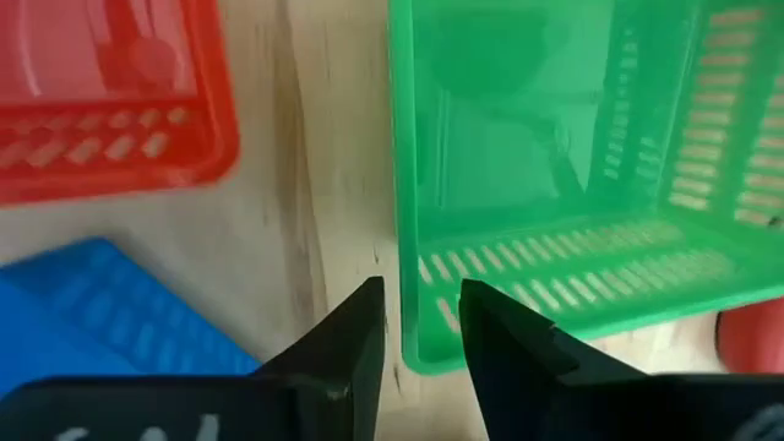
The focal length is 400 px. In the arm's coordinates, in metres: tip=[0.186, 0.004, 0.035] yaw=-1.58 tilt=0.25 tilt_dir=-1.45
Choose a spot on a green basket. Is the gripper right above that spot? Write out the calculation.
Green basket: at (553, 172)
Where the gripper would land: (378, 219)
Error right in the image: about 0.078 m
Error up in the image: about 0.018 m
Image right, in the arm's axes = (cos(yaw), sin(yaw)) = (cos(-1.58), sin(-1.58)) = (-0.009, -1.000)
Image up, in the arm's axes = (-sin(yaw), cos(yaw)) = (1.000, -0.009)
Move = error right * image right + error up * image up = 0.078 * (-0.009, -1.000) + 0.018 * (1.000, -0.009) = (0.017, -0.078) m
Goal = tip + move = (0.186, 0.004) + (0.017, -0.078) = (0.203, -0.074) m
Length of the move = sqrt(0.017^2 + (-0.078)^2) = 0.080 m
Lined up (within 0.02 m)? 0.080 >= 0.02, so no
